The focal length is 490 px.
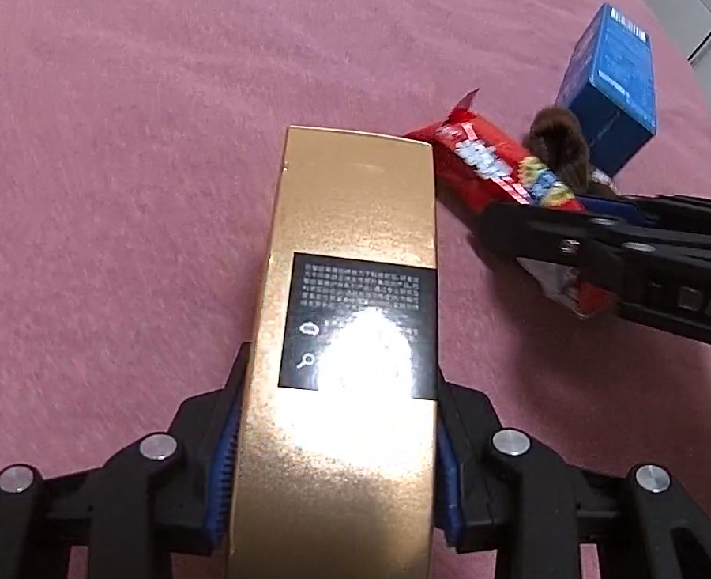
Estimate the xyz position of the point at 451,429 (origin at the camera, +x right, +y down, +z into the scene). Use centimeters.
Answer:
(1.8, 2.6, 8.8)

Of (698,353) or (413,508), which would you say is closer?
(413,508)

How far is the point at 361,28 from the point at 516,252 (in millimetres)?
152

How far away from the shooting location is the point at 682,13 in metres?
1.347

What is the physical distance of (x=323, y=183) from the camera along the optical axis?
0.100 m

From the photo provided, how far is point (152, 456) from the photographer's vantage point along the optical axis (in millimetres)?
75

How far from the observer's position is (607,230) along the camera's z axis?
13.0cm

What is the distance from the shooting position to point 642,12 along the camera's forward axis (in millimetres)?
512

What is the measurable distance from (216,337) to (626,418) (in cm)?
15.9

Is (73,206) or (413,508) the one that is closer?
(413,508)

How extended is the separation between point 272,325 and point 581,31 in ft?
1.348

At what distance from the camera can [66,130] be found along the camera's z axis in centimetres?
14.6

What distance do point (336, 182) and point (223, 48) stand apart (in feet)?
0.441

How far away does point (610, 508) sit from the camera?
7.0 cm

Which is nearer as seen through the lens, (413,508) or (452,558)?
(413,508)

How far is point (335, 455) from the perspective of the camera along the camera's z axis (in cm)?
8.1

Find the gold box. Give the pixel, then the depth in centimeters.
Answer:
[340,418], 8.4 centimeters

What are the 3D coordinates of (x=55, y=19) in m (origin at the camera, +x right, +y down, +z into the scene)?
(-0.138, -0.121, 0.167)
